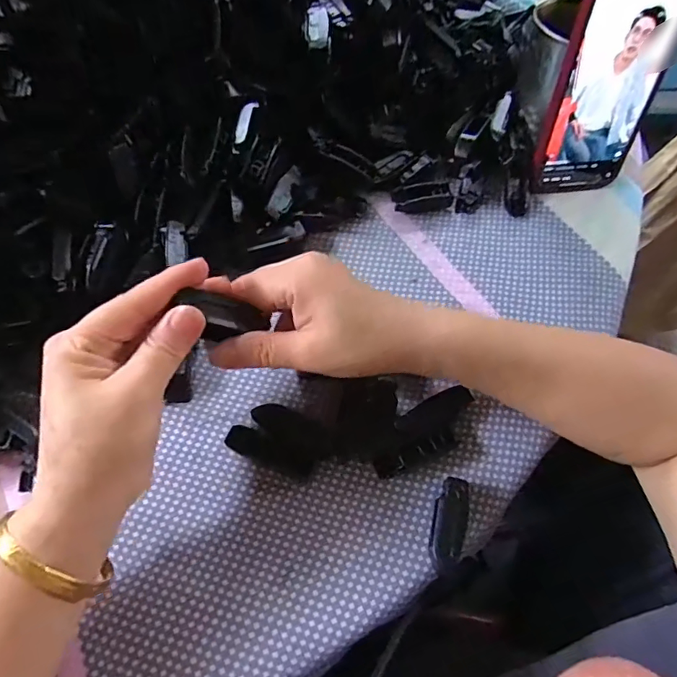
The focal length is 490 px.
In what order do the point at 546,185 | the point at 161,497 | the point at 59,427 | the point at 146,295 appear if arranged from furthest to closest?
the point at 546,185, the point at 161,497, the point at 146,295, the point at 59,427

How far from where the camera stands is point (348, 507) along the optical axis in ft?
0.974

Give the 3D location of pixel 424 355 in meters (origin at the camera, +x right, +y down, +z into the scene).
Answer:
(0.046, 0.009, 0.260)

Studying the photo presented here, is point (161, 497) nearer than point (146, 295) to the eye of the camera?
No

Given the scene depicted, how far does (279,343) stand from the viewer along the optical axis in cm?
25.4

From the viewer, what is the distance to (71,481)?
8.28 inches

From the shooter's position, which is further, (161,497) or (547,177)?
(547,177)

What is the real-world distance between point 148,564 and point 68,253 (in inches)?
7.69

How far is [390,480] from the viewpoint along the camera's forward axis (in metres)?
0.305

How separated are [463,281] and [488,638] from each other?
453mm

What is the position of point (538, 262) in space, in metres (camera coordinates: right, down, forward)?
(0.158, -0.060, 0.383)

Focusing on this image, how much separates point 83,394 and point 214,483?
0.112 metres

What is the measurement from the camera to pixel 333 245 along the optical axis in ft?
1.256

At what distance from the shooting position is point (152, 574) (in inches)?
10.96

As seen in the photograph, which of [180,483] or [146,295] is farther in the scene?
[180,483]

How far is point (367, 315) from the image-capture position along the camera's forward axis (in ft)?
0.826

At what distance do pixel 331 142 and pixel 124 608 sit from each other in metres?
0.347

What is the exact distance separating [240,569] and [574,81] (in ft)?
1.289

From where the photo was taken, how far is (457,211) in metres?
0.404

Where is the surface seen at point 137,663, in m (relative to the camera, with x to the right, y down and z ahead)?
(-0.106, 0.171, 0.258)

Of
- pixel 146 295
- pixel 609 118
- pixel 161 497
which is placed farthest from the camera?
pixel 609 118

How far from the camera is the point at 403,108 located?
40.3cm

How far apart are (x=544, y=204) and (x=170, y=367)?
330mm
